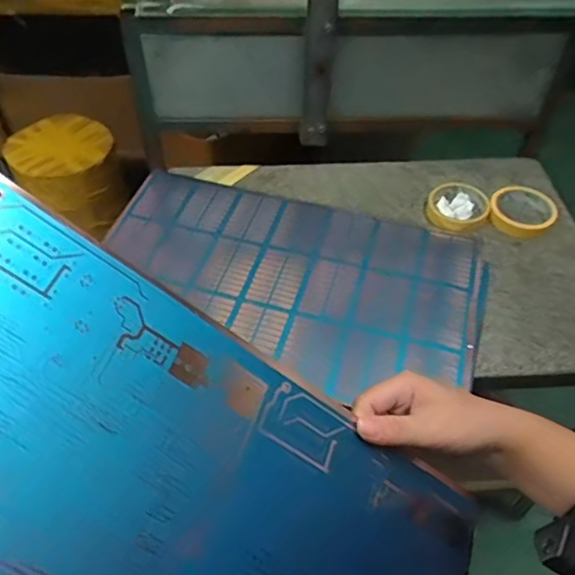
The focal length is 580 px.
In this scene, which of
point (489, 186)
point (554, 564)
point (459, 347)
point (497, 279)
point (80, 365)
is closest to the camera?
point (80, 365)

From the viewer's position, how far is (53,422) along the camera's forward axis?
11.29 inches

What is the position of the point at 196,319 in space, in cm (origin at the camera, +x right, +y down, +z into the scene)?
(-5.5, 1.9, 35.2)

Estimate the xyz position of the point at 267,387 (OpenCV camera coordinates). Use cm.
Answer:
(-1.2, 6.3, 36.6)

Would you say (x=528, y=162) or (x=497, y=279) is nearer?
(x=497, y=279)

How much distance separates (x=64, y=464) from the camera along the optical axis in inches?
11.22

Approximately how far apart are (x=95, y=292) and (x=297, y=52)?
604 millimetres

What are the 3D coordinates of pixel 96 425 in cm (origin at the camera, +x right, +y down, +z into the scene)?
(-9.8, 7.0, 29.8)

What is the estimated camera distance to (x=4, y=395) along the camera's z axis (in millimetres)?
277

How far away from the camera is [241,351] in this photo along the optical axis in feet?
1.19

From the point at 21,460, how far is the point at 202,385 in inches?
4.12

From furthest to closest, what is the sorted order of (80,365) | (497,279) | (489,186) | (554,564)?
(489,186) > (497,279) > (554,564) > (80,365)

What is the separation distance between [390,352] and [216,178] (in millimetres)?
406

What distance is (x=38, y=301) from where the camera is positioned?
30.0 centimetres

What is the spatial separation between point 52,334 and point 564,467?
35.9 cm

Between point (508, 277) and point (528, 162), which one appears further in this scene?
point (528, 162)

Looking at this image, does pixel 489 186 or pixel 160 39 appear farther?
pixel 489 186

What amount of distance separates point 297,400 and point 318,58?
583 mm

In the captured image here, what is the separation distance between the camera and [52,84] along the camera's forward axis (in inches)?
57.55

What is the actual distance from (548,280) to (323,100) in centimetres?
40.9

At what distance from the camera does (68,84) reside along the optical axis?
4.851ft

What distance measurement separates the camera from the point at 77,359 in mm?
303

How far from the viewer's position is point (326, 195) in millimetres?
891
